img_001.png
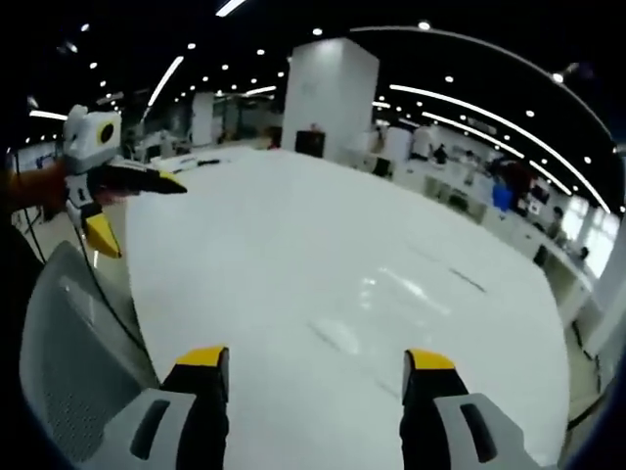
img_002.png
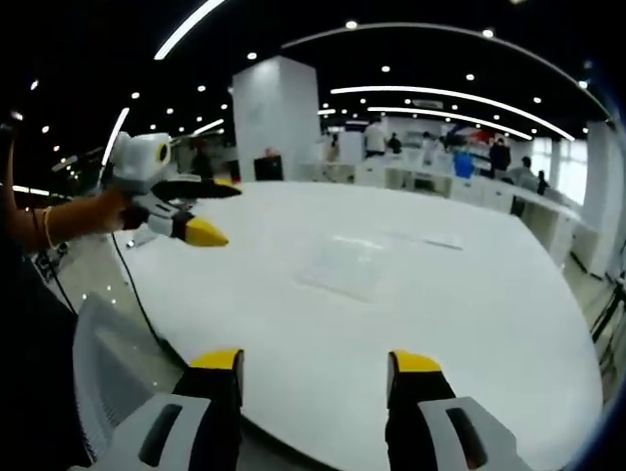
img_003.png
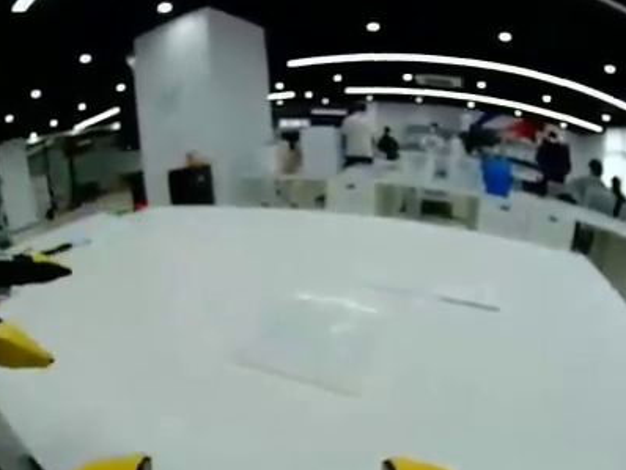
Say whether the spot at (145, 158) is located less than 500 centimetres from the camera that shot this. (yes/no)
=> Yes
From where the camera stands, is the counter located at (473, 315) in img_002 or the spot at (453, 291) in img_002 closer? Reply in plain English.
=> Between the counter located at (473, 315) in img_002 and the spot at (453, 291) in img_002, the one more in the foreground is the counter located at (473, 315) in img_002.
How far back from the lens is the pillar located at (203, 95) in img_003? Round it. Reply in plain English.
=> Measured from the camera, the pillar located at (203, 95) in img_003 is 260 centimetres away.
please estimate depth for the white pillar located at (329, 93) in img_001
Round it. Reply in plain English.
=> Looking through the camera, the white pillar located at (329, 93) in img_001 is about 214 centimetres away.
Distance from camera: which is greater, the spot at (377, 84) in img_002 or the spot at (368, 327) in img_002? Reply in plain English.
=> For the spot at (377, 84) in img_002 versus the spot at (368, 327) in img_002, the deeper object is the spot at (377, 84) in img_002.
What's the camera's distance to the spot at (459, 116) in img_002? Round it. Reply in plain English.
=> In camera coordinates, the spot at (459, 116) in img_002 has a depth of 408 centimetres.
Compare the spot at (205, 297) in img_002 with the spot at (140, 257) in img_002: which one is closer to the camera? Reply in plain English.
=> Between the spot at (205, 297) in img_002 and the spot at (140, 257) in img_002, the one closer to the camera is the spot at (205, 297) in img_002.
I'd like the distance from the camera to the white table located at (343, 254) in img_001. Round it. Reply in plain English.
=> The white table located at (343, 254) in img_001 has a depth from the camera of 43 centimetres.
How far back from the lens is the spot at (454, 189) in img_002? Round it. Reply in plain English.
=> Along the camera's viewing axis, the spot at (454, 189) in img_002 is 200 centimetres out.
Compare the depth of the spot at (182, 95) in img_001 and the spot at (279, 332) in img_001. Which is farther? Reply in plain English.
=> Between the spot at (182, 95) in img_001 and the spot at (279, 332) in img_001, the greater distance from the camera belongs to the spot at (182, 95) in img_001.
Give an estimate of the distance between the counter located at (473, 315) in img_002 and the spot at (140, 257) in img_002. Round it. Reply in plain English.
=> A string stretched from the counter located at (473, 315) in img_002 to the spot at (140, 257) in img_002 would measure 95 centimetres.
